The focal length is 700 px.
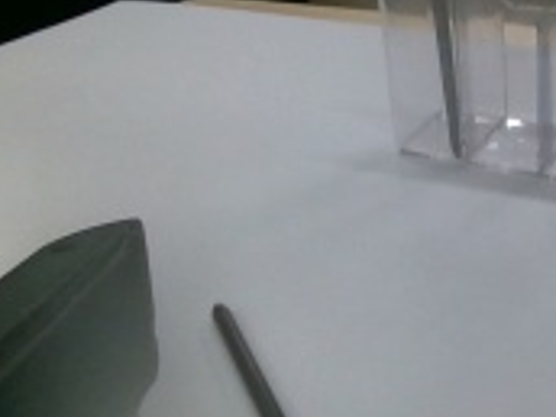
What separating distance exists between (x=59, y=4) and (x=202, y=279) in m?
1.06

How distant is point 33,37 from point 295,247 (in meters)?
0.47

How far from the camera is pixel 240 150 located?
1.355 ft

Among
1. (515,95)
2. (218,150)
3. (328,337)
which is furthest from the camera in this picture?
(218,150)

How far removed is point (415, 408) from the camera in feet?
0.74

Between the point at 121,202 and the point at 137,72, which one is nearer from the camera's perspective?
the point at 121,202

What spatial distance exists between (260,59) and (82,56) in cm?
16.1

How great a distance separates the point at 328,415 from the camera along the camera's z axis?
0.763ft

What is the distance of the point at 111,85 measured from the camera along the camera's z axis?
54.0cm

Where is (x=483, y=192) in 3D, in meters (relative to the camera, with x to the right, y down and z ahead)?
(0.099, -0.008, 0.327)

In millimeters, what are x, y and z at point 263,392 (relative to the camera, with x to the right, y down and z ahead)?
(-4, 62, 241)

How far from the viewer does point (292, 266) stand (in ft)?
1.01

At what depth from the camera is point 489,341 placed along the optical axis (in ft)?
0.80

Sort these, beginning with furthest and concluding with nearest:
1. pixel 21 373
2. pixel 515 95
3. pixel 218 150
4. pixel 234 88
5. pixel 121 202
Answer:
pixel 234 88, pixel 218 150, pixel 121 202, pixel 515 95, pixel 21 373

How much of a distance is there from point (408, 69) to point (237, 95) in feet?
0.55

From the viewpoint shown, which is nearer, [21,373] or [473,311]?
[21,373]

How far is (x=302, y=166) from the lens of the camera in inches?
15.03

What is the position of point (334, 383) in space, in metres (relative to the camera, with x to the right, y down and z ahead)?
(0.020, 0.061, 0.245)

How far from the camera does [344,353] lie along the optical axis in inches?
10.03

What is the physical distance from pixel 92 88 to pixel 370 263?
1.043 feet

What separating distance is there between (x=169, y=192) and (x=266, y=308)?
12.1cm

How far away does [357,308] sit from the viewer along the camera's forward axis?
275 mm
